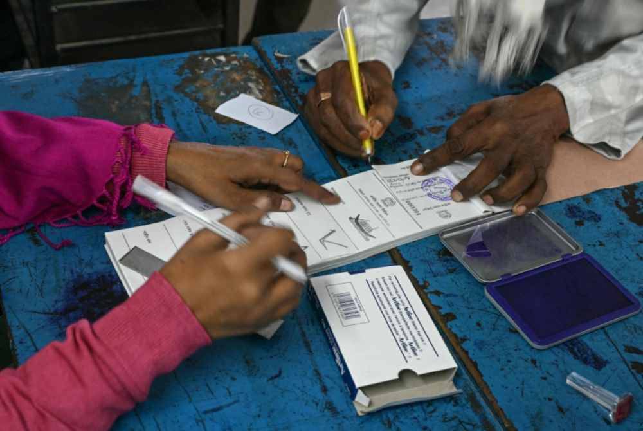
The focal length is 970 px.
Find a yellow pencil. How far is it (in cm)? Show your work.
Position in the image: (355, 72)
Edge pixels: (342, 8), (369, 162)
Size in pixels = sqrt((369 - 342)^2 + (162 - 8)^2) = 156 px
Actual size ≈ 13.6 cm
Distance = focal length * actual size / size in pixels = 970 * 13.6 / 156 = 84.6 cm
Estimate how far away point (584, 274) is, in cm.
76.8
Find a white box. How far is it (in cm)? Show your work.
Position in the image: (383, 338)
Edge pixels: (334, 274), (428, 399)
Size in pixels = sqrt((428 - 334)^2 + (399 - 274)^2) = 156 px
Actual size ≈ 11.3 cm
Distance = focal length * actual size / size in pixels = 970 * 11.3 / 156 = 70.3 cm
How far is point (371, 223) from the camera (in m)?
0.789
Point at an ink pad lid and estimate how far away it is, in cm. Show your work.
Position in the image: (508, 244)
Edge pixels: (447, 247), (580, 245)
Size in pixels = sqrt((580 - 447)^2 + (247 - 245)^2) = 133 px
Actual size ≈ 10.8 cm
Distance = focal length * actual size / size in pixels = 970 * 10.8 / 133 = 78.8 cm
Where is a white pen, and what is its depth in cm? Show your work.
Position in the image: (209, 224)
Edge pixels: (134, 180), (307, 278)
Size in pixels = sqrt((307 - 134)^2 + (278 - 180)^2) = 199 px
Actual size ≈ 13.3 cm
Distance = focal length * actual size / size in pixels = 970 * 13.3 / 199 = 64.8 cm
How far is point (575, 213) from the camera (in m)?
0.830
